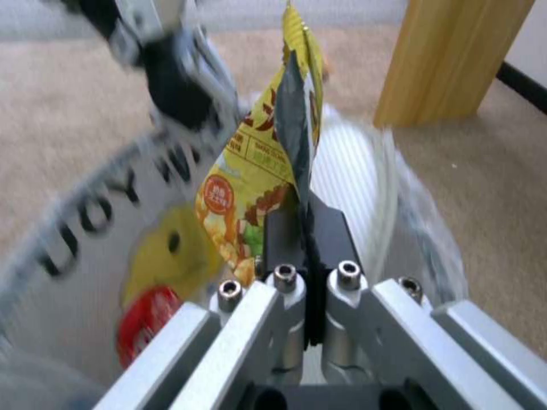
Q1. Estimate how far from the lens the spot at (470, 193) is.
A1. 66.9 cm

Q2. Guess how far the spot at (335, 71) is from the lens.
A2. 100.5 cm

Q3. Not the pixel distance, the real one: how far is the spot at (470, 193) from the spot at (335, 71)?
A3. 55.0 cm

